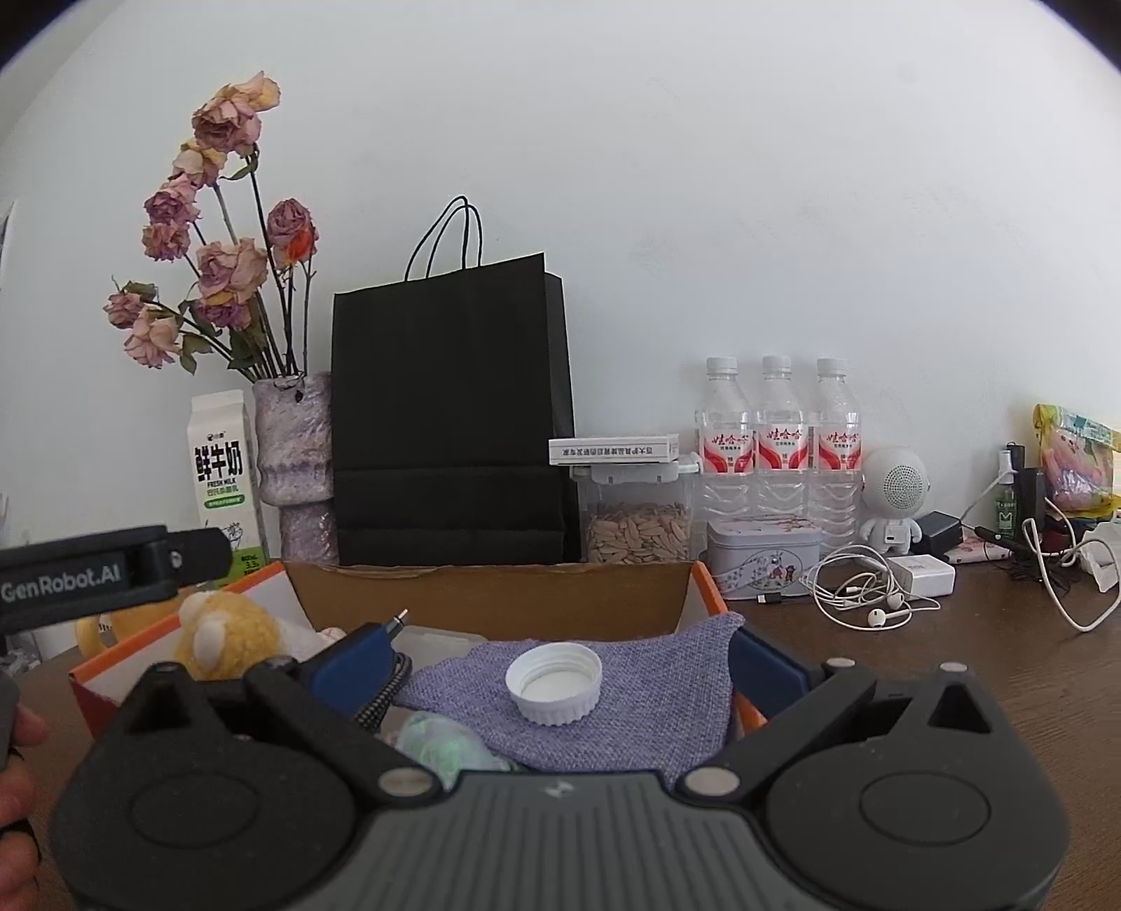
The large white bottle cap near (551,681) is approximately 39mm in width.
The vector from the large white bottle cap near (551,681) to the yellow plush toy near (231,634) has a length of 154mm.
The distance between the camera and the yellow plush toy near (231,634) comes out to 208mm.
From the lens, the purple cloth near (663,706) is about 198mm away.
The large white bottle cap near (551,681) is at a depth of 215mm.
